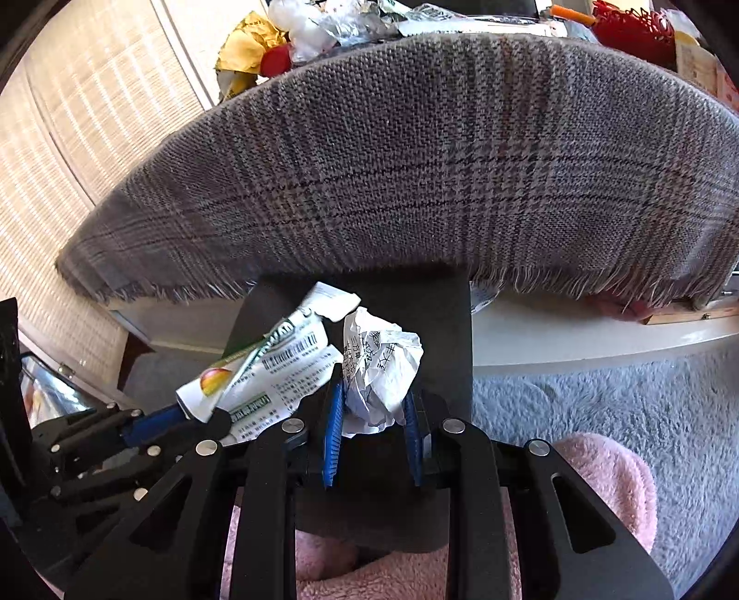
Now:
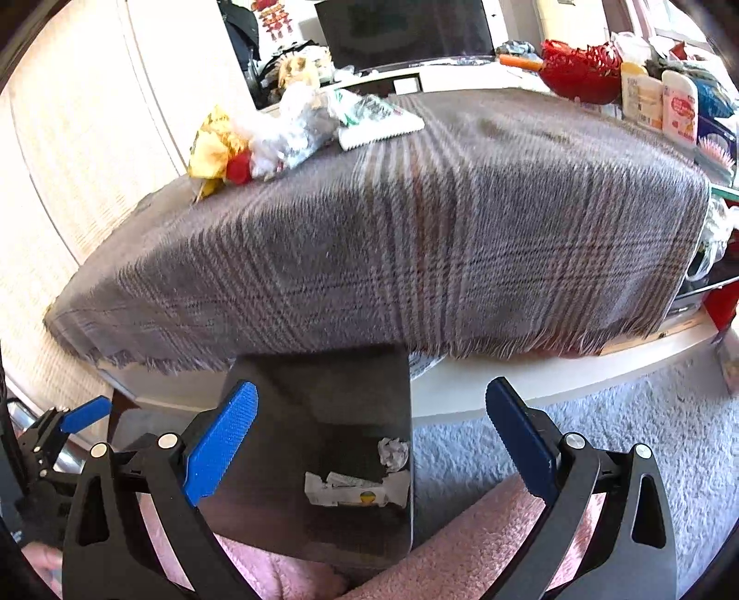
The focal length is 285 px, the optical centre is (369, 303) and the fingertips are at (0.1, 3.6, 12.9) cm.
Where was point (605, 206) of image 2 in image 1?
[690, 130]
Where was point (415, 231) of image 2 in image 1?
[502, 102]
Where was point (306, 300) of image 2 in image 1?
[352, 190]
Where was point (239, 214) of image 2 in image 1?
[277, 79]
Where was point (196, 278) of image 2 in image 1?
[213, 167]
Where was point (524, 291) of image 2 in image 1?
[609, 211]
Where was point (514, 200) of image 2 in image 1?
[609, 90]
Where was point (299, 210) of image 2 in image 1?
[356, 63]
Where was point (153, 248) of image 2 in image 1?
[166, 143]
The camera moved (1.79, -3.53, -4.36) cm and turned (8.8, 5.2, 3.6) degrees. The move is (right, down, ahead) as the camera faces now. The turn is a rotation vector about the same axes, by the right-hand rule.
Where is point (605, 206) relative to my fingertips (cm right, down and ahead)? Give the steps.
In image 1: (690, 130)
Lens distortion: too large to triangulate
Estimated depth ≈ 12.0 cm
Right of the camera ≈ 14.3 cm
Down from the camera ≈ -5.9 cm
From the fingertips = (right, down, depth) - fingertips = (14.3, -5.9, 12.0) - (0.1, 3.6, 12.9) = (14.2, -9.5, -0.9) cm
Between the fingers? no
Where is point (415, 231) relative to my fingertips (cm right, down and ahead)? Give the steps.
In image 1: (502, 102)
Lens distortion: too large to triangulate
Estimated depth ≈ 15.1 cm
Right of the camera ≈ 2.5 cm
Down from the camera ≈ -4.0 cm
From the fingertips = (right, down, depth) - fingertips = (2.5, -4.0, 15.1) - (0.1, 3.6, 12.9) = (2.4, -7.6, 2.2) cm
Between the fingers? no
